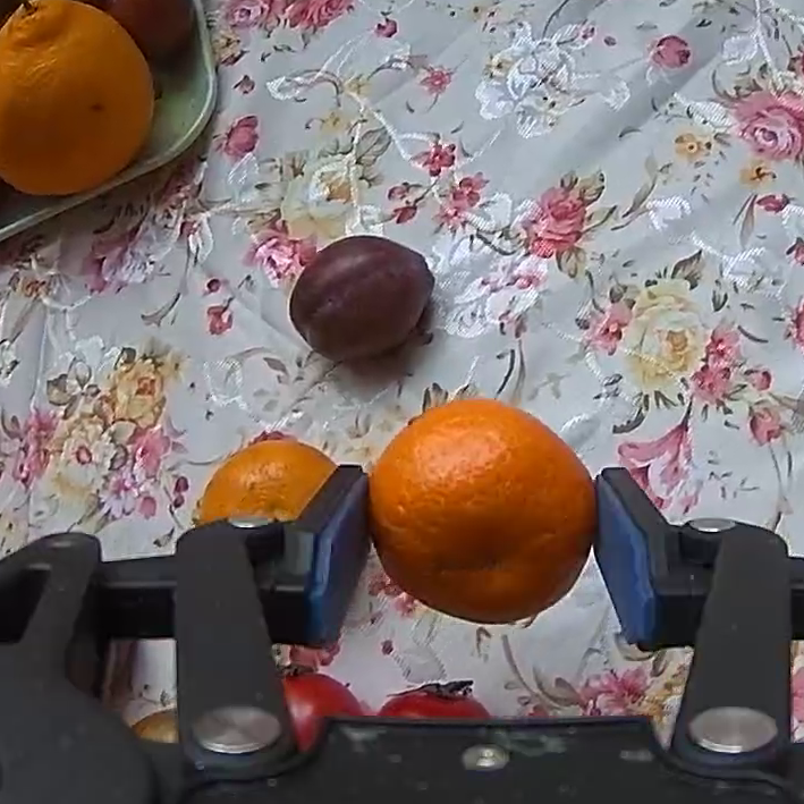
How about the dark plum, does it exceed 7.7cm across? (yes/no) no
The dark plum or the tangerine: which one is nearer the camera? The tangerine is closer to the camera.
